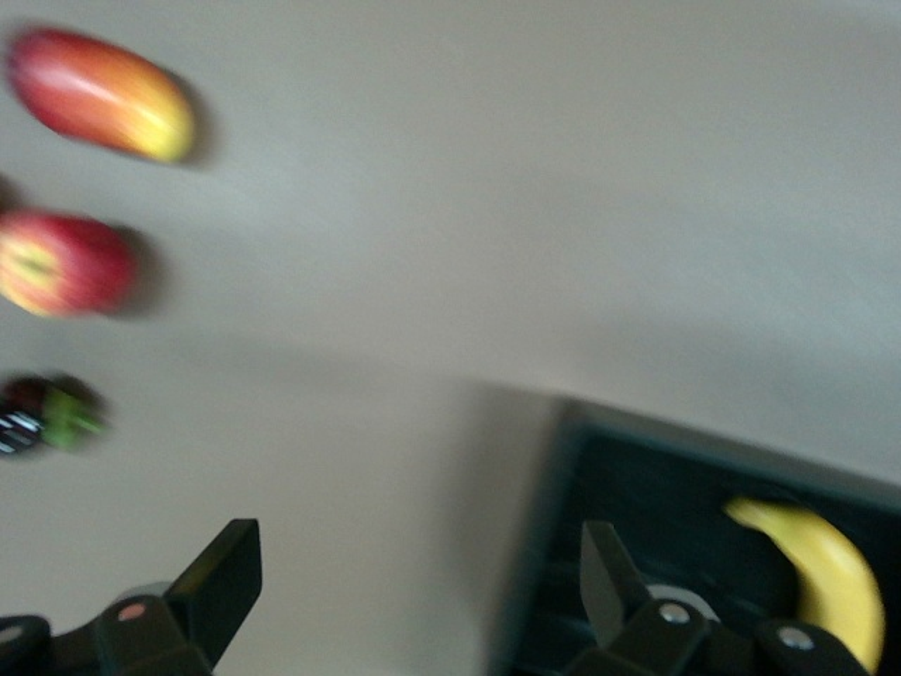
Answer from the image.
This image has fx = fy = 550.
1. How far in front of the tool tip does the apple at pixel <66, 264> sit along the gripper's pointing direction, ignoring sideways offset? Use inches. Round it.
The approach-axis offset between the TCP and the apple at pixel <66, 264> is 7 in.
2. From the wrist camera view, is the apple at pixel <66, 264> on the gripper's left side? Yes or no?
yes
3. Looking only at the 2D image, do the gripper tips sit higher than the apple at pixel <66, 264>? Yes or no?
No.
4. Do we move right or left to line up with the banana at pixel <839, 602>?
In the photo, the banana at pixel <839, 602> is found to the right of the gripper.
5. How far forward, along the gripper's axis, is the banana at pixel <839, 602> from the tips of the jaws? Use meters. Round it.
Ignoring sideways offset, the banana at pixel <839, 602> is ahead of the fingertips along the approach axis by 0.20 m.
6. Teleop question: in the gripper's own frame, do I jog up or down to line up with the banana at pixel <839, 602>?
For pointing at the banana at pixel <839, 602>, the required vertical shift in the tool frame is down.
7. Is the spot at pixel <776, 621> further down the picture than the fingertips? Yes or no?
Yes.
